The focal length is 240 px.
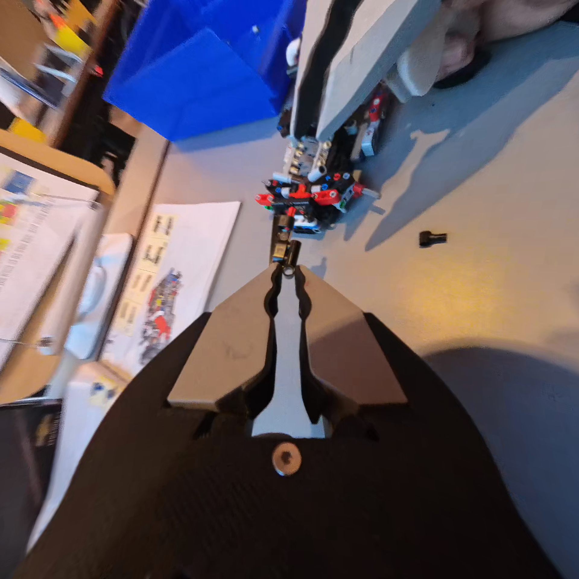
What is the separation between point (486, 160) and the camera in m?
0.159

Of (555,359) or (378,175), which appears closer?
(555,359)

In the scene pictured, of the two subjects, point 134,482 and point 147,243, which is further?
point 147,243

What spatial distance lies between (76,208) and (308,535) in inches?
17.92

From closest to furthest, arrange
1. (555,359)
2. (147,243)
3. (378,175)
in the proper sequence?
(555,359) < (378,175) < (147,243)

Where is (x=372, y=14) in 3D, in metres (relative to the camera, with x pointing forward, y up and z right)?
(0.095, 0.108, 0.033)

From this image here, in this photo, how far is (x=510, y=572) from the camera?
37mm

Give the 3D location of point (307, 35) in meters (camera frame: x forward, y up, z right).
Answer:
(0.118, 0.124, 0.009)

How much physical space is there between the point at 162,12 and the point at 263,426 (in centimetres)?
62.3

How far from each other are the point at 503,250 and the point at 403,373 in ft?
0.410

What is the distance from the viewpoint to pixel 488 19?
0.521 ft

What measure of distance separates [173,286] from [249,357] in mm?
274

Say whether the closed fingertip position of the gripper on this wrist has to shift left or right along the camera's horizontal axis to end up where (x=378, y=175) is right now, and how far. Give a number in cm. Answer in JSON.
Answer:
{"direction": "right", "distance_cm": 7.3}

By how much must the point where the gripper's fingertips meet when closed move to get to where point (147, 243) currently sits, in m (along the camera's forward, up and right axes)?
(0.231, 0.058, -0.224)

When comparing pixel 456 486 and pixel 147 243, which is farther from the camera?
pixel 147 243

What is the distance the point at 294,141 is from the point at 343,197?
7.0cm

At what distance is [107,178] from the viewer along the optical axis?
0.376 metres

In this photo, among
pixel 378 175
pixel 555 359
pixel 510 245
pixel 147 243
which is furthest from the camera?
pixel 147 243

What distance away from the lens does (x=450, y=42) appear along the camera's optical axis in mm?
150

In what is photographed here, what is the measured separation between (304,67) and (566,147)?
155 mm

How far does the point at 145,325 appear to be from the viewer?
322 mm

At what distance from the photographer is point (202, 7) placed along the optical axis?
387mm

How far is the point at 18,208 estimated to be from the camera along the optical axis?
1.042ft

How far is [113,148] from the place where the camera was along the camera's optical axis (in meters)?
1.721

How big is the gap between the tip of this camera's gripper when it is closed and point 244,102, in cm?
25.1

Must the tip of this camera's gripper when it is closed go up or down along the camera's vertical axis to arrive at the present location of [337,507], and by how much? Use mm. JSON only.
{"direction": "down", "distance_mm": 54}

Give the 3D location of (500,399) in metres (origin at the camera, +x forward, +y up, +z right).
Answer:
(0.126, -0.057, 0.109)
